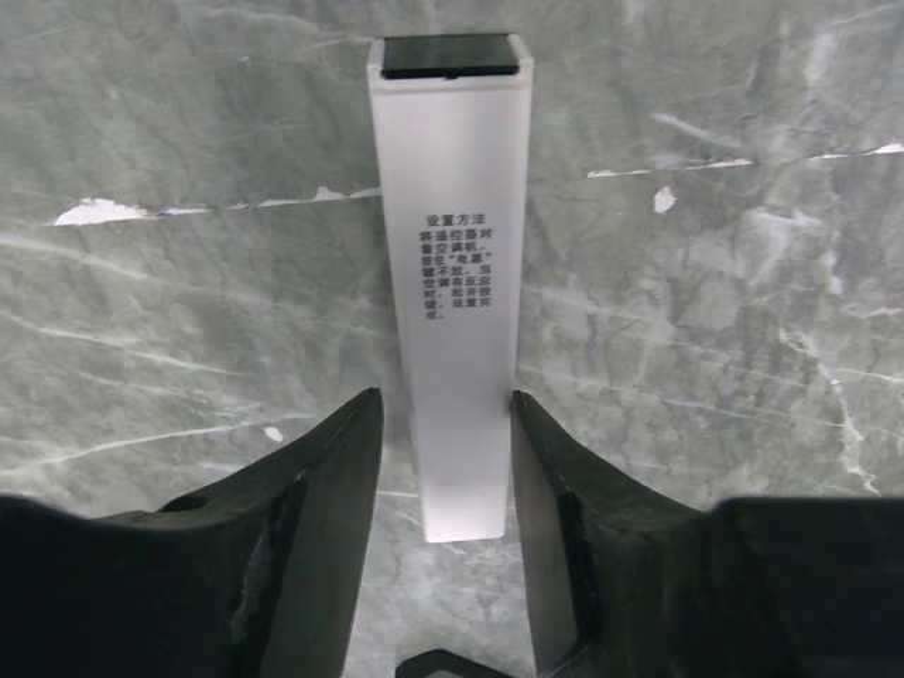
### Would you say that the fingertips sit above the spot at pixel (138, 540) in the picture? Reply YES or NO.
YES.

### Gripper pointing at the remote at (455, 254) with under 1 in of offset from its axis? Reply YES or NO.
NO.

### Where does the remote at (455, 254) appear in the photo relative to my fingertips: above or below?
Above.

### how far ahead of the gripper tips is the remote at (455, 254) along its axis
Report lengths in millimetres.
7 mm.

